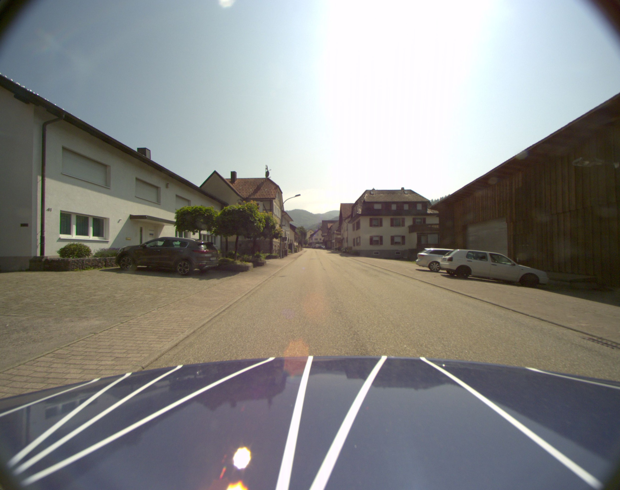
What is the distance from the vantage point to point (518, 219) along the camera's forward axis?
13.4 metres

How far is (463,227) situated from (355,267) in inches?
497

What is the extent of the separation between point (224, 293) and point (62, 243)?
27.4 feet

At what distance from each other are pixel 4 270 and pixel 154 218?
7452 millimetres

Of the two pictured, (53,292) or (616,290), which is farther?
(616,290)

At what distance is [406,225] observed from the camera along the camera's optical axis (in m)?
35.9

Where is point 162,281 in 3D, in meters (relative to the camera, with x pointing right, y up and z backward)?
(-5.92, -1.36, -8.65)

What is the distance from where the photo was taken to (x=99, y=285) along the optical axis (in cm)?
742

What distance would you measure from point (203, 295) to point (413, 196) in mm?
38708

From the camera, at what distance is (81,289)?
6.91 meters

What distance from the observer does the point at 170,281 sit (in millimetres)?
8851

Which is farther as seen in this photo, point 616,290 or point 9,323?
point 616,290

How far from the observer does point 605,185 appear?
8.74m

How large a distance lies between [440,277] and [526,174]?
8.65 m

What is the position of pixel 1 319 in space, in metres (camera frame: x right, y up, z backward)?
(-6.87, -1.60, -4.82)

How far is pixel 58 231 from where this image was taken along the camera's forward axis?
31.1ft

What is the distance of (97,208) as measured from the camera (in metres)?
11.2

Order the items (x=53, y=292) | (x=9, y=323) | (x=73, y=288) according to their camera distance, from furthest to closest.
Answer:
(x=73, y=288) > (x=53, y=292) > (x=9, y=323)

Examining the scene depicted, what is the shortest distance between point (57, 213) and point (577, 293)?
22.3 meters

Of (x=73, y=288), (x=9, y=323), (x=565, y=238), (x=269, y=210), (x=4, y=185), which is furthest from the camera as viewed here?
(x=269, y=210)

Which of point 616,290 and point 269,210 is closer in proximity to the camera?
point 616,290

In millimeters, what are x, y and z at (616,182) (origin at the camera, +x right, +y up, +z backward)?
(11727, 2490, -8358)

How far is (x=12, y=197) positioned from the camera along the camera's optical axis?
8547mm
